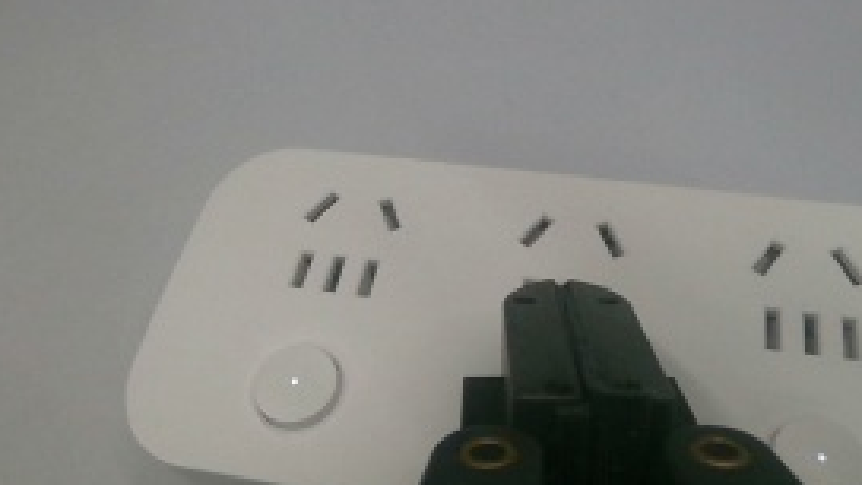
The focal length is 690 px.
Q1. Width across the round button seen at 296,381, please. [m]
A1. 0.015 m

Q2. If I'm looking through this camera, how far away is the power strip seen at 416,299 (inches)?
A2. 4.9 in.

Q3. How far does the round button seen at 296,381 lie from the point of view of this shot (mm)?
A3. Somewhere near 116 mm.

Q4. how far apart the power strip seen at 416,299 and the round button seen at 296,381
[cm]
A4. Close to 2.6 cm.

